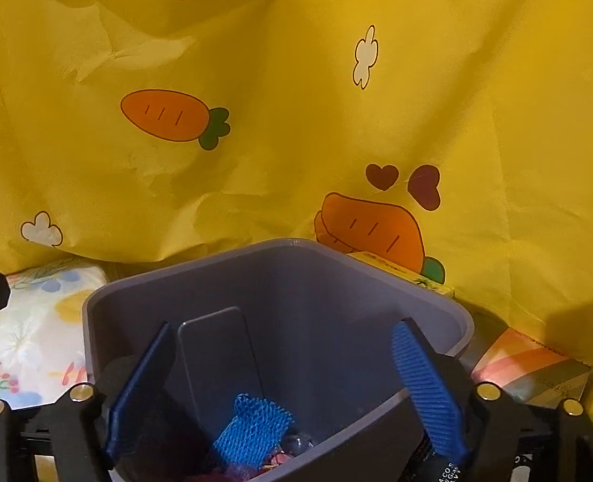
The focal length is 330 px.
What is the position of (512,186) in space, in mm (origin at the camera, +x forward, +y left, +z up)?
(243, -191, 48)

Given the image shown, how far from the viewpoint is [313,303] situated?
0.34 meters

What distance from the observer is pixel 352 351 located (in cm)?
30.9

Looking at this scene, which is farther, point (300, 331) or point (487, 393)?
point (300, 331)

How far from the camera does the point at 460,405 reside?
2.74 inches

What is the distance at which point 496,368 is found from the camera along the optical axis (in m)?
0.23

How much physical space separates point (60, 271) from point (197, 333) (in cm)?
26.3

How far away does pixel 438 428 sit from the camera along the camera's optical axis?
0.237ft

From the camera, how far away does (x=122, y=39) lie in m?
0.36

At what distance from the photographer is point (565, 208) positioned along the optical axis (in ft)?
0.66

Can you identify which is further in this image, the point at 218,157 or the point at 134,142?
the point at 218,157

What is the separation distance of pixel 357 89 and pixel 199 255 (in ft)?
1.12

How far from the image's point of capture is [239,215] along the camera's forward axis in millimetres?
534

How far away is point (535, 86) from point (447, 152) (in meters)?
0.12

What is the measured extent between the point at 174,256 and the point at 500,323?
0.46 metres

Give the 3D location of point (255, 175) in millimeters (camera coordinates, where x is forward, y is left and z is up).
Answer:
(513, 65, 104)

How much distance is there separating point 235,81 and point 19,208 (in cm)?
35.8

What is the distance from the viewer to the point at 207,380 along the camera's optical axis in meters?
0.33

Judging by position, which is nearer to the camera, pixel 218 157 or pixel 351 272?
pixel 351 272

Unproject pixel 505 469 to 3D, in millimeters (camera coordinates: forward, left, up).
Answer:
(46, -45, -48)

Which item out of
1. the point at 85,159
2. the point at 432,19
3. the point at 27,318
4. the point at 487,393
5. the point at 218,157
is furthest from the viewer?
the point at 218,157

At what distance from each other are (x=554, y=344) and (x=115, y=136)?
601 mm

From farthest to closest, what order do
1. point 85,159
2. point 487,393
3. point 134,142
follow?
point 134,142 > point 85,159 > point 487,393
